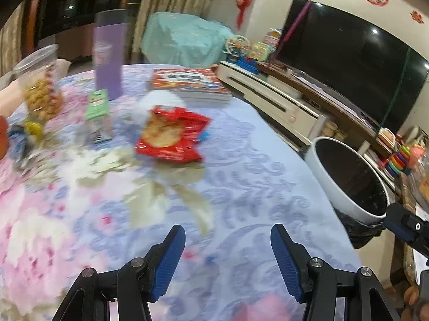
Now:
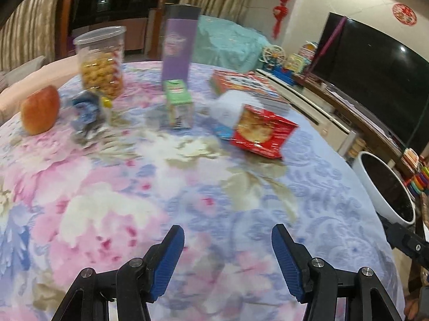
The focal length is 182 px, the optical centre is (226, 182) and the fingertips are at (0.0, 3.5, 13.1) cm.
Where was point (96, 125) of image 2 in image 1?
[28, 152]
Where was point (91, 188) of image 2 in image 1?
[26, 214]
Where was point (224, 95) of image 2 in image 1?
[145, 98]
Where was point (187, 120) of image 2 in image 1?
[106, 132]
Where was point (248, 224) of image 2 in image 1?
[145, 242]
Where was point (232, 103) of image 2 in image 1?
[147, 105]
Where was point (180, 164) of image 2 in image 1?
[89, 182]
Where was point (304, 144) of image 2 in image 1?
[241, 136]
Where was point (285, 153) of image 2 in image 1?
[208, 152]
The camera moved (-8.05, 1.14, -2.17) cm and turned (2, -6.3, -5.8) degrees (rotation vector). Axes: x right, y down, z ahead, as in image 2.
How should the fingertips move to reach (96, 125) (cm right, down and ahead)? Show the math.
In image 1: (28, 152)
Lens distortion: too large to triangulate
Estimated depth ~ 17.6 cm
Right of the camera ~ -16.2 cm
Down from the camera ~ -7.1 cm
Offset = (right, down, depth) - fingertips = (-16.2, -7.1, 17.6) - (0.0, 3.5, 13.1) = (-16.2, -10.6, 4.5) cm
Between the fingers? no
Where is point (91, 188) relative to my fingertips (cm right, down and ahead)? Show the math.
In image 1: (26, 214)
Lens distortion: too large to triangulate
Estimated depth ~ 15.0 cm
Right of the camera ~ -13.9 cm
Down from the camera ~ 0.7 cm
Offset = (right, down, depth) - fingertips = (-13.9, 0.7, 15.0) - (0.0, 3.5, 13.1) = (-13.9, -2.8, 1.9) cm
Between the fingers? no
